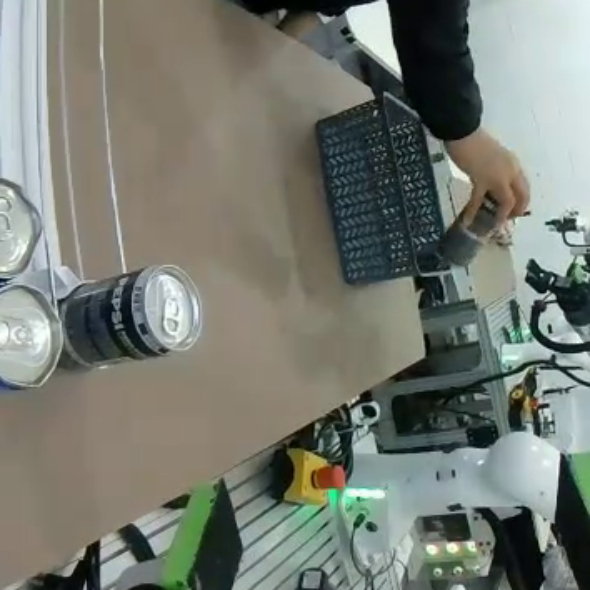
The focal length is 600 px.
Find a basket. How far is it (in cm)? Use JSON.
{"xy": [372, 145], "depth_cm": 93.1}
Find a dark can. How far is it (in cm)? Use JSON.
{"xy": [139, 315], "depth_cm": 34.1}
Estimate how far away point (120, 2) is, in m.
0.545
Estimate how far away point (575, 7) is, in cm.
447.4
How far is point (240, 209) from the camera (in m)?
0.720
